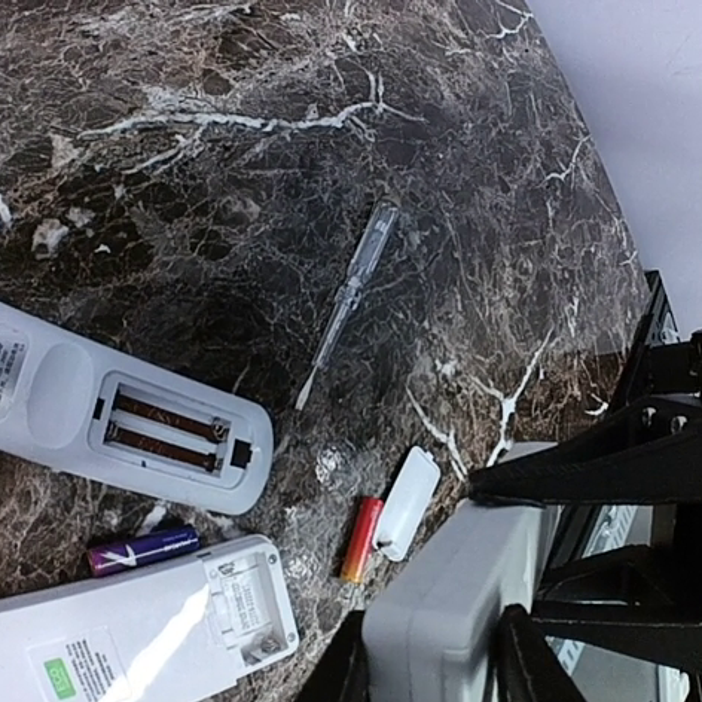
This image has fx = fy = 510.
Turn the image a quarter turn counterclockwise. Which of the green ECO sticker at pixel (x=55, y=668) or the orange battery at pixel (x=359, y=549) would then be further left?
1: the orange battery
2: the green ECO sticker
1
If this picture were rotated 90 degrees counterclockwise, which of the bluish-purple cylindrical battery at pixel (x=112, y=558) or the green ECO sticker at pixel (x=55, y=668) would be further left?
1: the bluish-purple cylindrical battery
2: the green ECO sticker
1
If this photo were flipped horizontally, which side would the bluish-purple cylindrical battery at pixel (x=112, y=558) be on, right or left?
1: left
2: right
2
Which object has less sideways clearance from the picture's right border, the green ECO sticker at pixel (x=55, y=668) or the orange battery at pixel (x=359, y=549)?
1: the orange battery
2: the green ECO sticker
1
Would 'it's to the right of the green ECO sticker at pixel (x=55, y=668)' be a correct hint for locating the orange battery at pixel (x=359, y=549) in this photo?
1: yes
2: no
1
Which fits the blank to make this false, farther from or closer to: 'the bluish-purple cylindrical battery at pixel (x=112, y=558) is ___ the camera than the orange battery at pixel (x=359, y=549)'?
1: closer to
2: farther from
2
